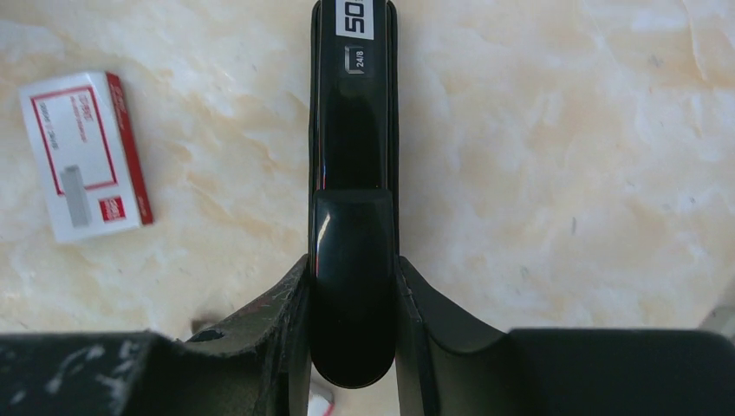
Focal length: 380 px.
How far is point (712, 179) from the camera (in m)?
0.171
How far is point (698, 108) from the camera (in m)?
0.170
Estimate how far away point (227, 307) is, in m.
0.175
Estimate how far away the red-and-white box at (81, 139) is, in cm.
16.0
